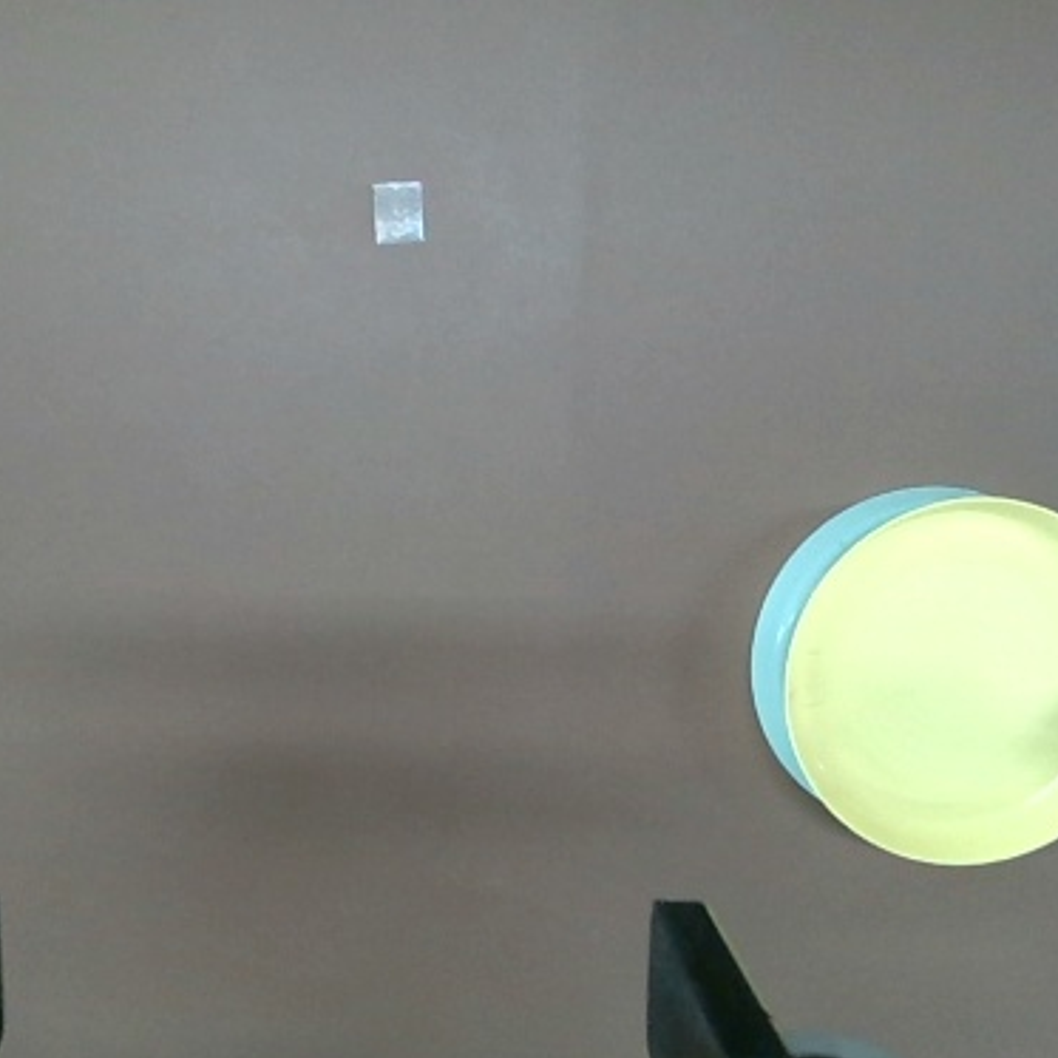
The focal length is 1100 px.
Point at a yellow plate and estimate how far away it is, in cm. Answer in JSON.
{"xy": [971, 667], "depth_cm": 54.8}
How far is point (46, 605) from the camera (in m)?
0.569
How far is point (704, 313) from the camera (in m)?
0.550
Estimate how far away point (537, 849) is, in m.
0.585
